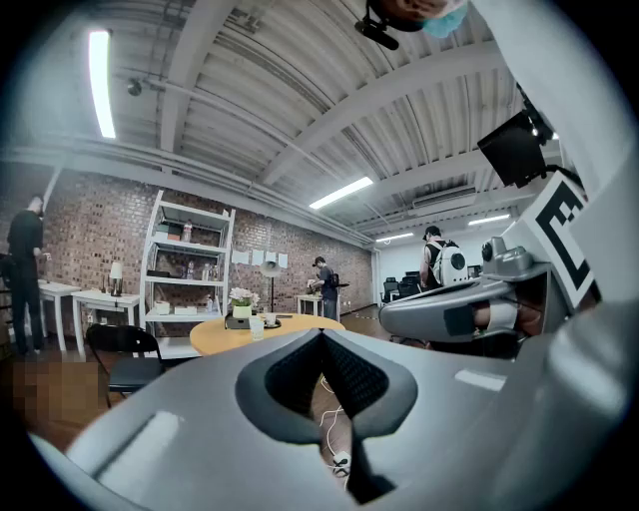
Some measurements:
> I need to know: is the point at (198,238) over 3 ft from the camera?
Yep
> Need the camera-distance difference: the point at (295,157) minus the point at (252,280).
-2.3 ft
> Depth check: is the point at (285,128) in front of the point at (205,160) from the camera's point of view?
Yep
